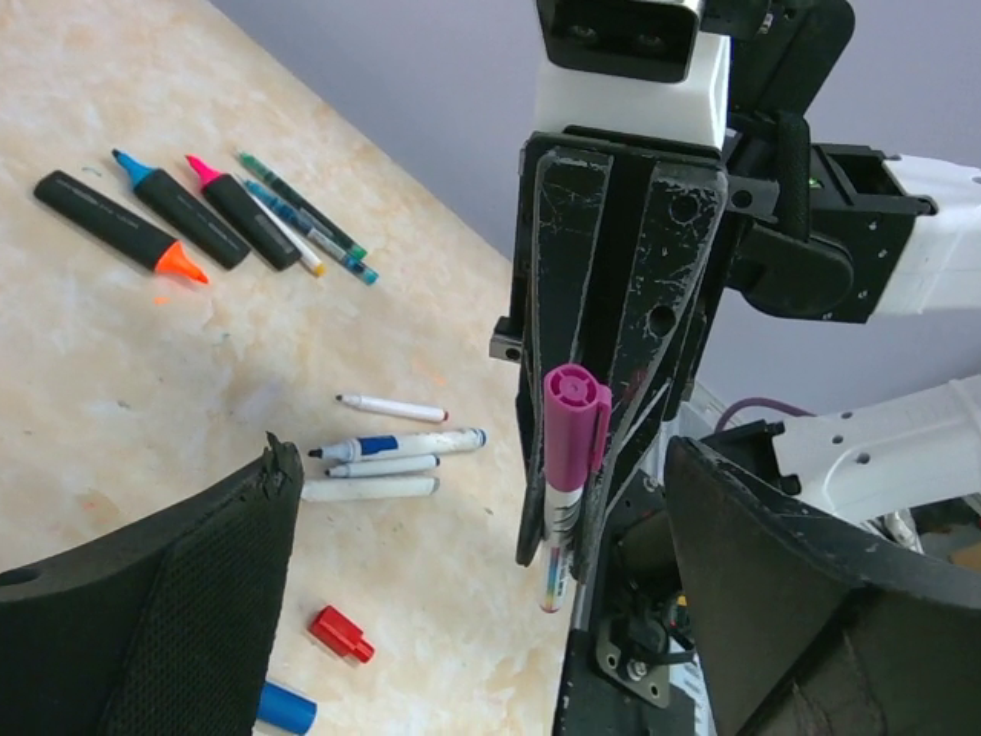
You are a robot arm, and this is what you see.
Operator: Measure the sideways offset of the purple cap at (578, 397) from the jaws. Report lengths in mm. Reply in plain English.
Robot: Taken left-right from the claw, the purple cap at (578, 397) is located 20 millimetres right.
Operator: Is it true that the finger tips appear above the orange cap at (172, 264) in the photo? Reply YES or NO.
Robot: NO.
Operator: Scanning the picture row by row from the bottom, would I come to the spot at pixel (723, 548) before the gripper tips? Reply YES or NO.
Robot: YES.
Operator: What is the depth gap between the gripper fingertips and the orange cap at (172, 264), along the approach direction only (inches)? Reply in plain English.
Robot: Along the tool axis, the orange cap at (172, 264) sits beyond the tool tip by 8.5 inches.
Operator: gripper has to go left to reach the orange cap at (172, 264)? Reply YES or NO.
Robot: YES
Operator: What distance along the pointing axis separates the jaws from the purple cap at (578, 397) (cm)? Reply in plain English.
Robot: The along-axis distance from the fingertips to the purple cap at (578, 397) works out to 0.7 centimetres.
